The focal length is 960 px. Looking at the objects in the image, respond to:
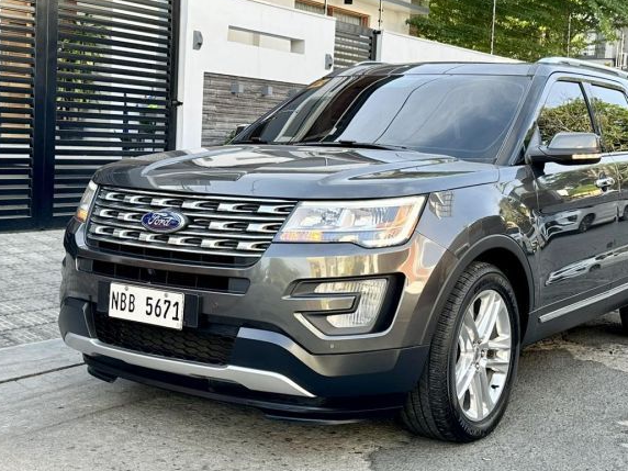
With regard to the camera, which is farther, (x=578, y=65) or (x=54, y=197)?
(x=54, y=197)

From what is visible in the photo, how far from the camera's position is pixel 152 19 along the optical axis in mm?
10179

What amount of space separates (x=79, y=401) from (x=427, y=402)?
5.90 ft

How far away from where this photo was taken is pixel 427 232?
385cm

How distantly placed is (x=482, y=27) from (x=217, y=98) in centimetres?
1558

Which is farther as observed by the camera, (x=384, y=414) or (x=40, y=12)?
(x=40, y=12)

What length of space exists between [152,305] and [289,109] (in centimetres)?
208

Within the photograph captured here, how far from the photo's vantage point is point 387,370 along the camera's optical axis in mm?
3755

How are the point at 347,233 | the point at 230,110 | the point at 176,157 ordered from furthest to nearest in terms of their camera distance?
the point at 230,110 → the point at 176,157 → the point at 347,233

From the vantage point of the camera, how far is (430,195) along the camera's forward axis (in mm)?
3928

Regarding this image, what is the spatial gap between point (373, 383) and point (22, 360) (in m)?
2.39

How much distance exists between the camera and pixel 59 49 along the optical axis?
9.22 meters

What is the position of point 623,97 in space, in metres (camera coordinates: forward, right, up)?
(6.05, 1.99, 0.89)

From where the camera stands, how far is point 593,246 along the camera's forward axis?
16.9 feet

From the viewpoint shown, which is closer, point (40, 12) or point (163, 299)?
point (163, 299)

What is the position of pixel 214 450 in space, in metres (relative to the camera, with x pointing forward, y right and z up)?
(4.08, -0.42, -0.91)

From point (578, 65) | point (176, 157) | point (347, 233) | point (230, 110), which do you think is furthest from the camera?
point (230, 110)

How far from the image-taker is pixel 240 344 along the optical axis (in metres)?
3.69

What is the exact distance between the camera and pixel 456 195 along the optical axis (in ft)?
13.3

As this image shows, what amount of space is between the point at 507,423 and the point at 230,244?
1690 mm

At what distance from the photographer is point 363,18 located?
74.8 feet

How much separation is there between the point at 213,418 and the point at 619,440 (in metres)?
1.86

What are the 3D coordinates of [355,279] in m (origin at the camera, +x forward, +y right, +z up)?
(3.69, 0.16, -0.17)
